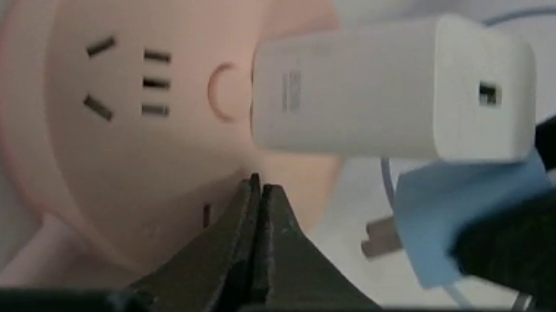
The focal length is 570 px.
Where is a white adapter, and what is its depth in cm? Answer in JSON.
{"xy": [389, 91], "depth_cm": 12.7}
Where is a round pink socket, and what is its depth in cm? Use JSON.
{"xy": [135, 123], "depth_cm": 13.0}
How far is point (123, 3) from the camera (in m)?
0.128
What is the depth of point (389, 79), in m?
0.127
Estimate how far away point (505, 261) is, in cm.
14.7
